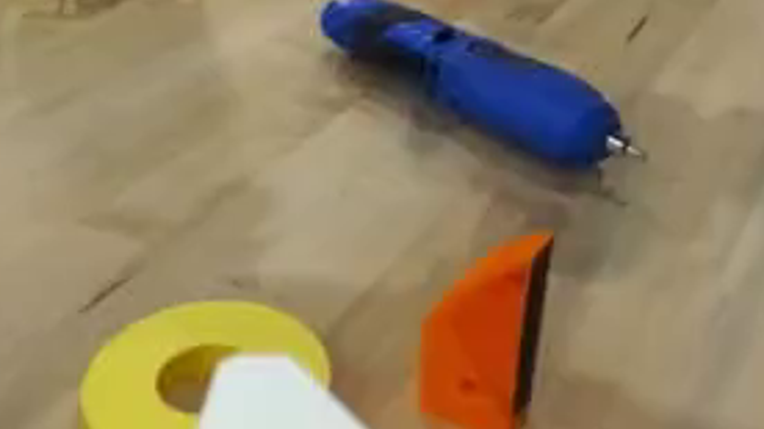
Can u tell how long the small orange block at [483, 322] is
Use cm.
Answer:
approximately 6.8 cm
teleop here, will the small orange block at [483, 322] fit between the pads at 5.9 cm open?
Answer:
yes
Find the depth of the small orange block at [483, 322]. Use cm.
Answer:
approximately 35.9 cm
